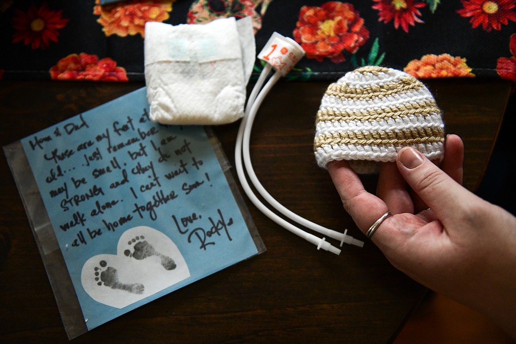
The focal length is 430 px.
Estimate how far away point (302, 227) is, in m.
0.315
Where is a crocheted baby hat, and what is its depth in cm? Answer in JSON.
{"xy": [376, 119], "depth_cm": 28.1}
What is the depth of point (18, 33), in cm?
34.4
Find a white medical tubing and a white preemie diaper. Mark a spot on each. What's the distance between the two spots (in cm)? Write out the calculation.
White medical tubing: pixel (245, 152), depth ~ 32.1 cm
White preemie diaper: pixel (198, 70), depth ~ 32.1 cm
Gap across the image ~ 7.0 cm
Depth gap = 32.1 - 32.1 = 0.0 cm
Total distance = sqrt(gap across the image**2 + depth gap**2) = sqrt(7.0**2 + 0.0**2) = 7.0 cm
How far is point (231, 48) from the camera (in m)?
0.325
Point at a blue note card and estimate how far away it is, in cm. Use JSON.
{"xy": [135, 206], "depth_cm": 32.4}
